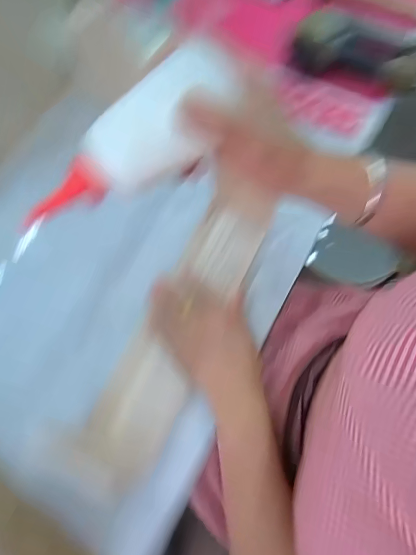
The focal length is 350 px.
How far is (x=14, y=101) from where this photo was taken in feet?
1.72

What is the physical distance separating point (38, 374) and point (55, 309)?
0.11 metres

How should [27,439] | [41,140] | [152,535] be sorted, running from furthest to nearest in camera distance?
[41,140] > [27,439] > [152,535]

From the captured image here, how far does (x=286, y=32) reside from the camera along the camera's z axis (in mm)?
652

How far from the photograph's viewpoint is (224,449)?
0.33 m

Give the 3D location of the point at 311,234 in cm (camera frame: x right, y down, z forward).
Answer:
(13.1, -5.4, 44.1)

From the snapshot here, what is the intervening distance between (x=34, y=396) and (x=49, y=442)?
0.07 metres

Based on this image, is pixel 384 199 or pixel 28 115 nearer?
pixel 384 199

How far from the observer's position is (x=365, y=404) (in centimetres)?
20.4

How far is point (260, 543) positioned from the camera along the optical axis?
0.27 metres

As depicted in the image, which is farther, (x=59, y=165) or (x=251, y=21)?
(x=251, y=21)

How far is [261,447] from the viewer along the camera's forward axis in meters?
0.33

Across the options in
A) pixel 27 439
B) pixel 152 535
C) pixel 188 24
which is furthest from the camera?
pixel 188 24

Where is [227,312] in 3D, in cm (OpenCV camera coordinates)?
(2.2, 4.0, 40.5)

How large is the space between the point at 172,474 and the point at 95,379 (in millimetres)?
185

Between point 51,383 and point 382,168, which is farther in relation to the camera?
point 51,383

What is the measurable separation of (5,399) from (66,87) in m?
0.46

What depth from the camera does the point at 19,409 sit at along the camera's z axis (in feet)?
1.59

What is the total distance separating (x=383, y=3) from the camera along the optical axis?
0.60m

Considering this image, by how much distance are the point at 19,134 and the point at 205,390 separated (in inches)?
19.28

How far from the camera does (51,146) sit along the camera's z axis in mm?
564

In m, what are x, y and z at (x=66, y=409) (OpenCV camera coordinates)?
(-0.206, 0.193, 0.506)

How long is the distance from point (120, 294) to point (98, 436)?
9.17 inches
